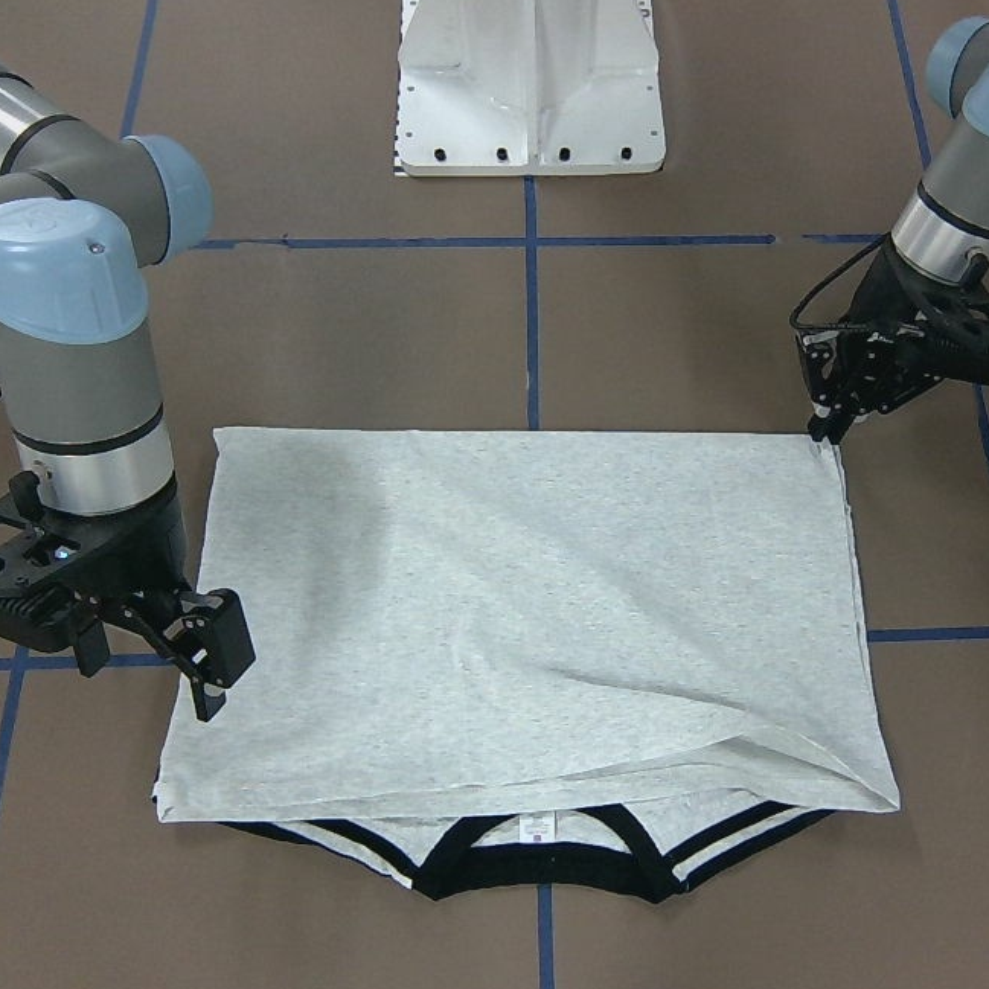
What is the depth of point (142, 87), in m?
1.059
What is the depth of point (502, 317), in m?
0.960
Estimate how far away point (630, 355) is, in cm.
95.5
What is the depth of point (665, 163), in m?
1.035
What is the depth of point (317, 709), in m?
0.796
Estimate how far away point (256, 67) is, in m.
1.077
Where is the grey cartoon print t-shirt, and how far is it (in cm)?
(486, 662), 80.9 cm
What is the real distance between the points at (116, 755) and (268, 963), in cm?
19.4
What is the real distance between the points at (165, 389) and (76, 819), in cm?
36.2
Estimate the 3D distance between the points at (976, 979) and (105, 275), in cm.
71.4
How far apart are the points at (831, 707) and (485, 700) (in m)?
0.264
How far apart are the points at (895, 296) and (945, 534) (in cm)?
22.5
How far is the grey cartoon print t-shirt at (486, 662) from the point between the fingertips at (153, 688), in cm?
23.6
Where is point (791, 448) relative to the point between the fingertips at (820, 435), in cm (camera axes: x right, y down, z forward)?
-2.6, 1.2, -0.6
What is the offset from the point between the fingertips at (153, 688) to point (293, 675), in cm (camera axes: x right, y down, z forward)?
6.1, 0.9, 10.8
